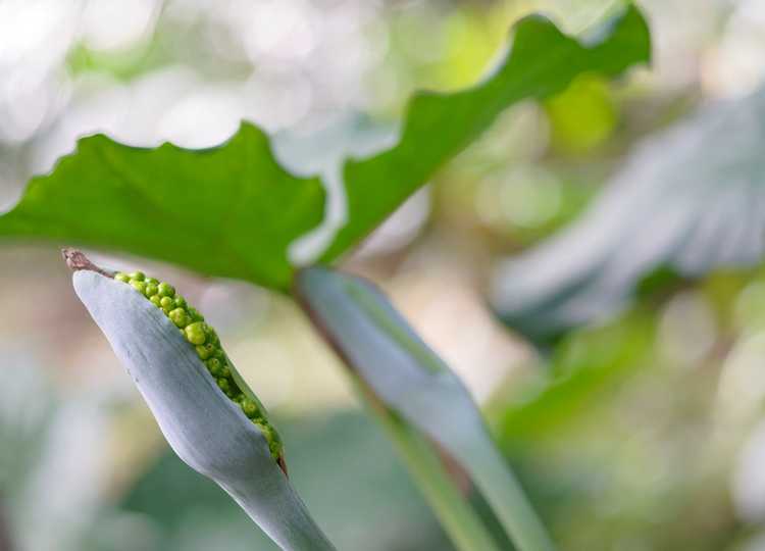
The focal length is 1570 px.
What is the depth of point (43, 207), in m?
0.465
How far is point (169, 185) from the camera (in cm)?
46.2
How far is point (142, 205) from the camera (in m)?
0.470
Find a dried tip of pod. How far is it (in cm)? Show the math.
Position in the image: (82, 262)
Edges: (61, 252), (112, 277)
Apparent size = √((112 - 61)² + (277 - 252)²) = 57 px
True size ≈ 1.3 cm
Distance from the camera = focal length · true size / apparent size = 1570 · 1.3 / 57 = 35.8 cm
